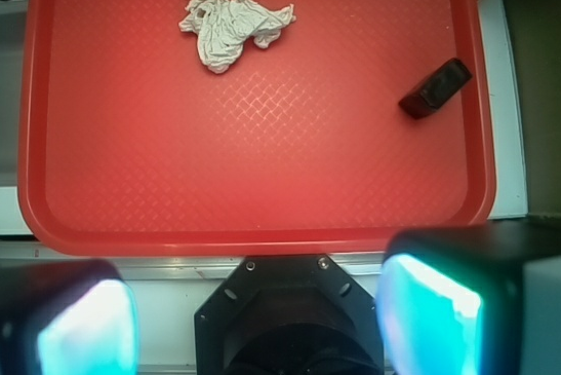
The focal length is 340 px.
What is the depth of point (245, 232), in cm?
28.1
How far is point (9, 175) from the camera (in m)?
0.28
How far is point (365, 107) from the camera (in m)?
0.30
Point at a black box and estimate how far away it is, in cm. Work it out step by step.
Location: (436, 87)
Edges: (408, 114), (465, 66)
Span in pixels = sqrt((465 - 408)^2 + (114 - 66)^2) = 75 px
Physical span ≈ 5.7 cm
Distance from the camera = focal length * physical span / span in pixels = 340 * 5.7 / 75 = 25.8 cm
